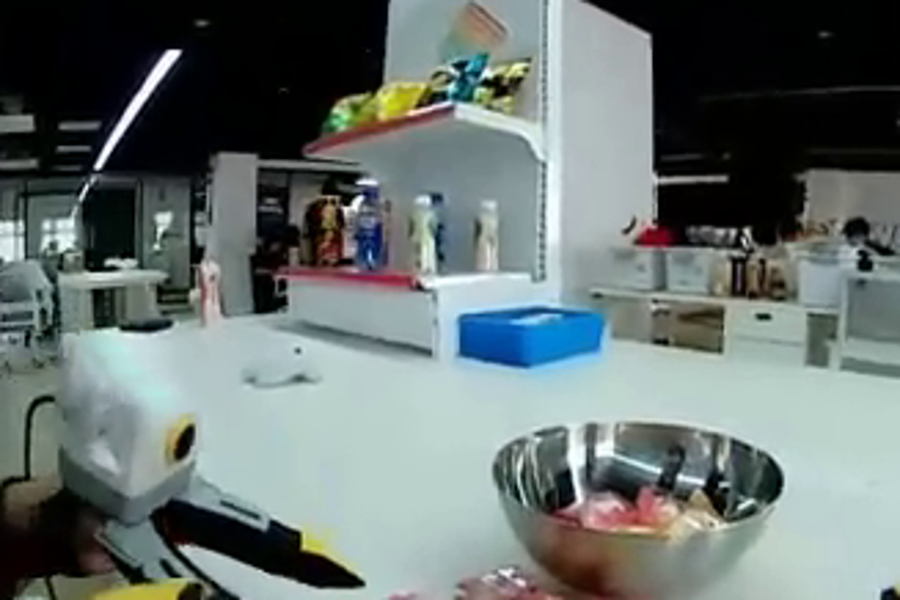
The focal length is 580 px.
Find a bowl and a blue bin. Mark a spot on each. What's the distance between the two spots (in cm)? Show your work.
Bowl: pixel (543, 472), depth ≈ 42.7 cm
Blue bin: pixel (538, 334), depth ≈ 112.9 cm
Difference in the image plane ≈ 8.3 cm
Depth difference = 112.9 − 42.7 = 70.2 cm
Total distance = √(difference in the image plane² + depth difference²) = √(8.3² + 70.2²) = 70.7 cm
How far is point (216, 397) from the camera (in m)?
0.827
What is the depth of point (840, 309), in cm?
218.3
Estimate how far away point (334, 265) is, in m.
1.575
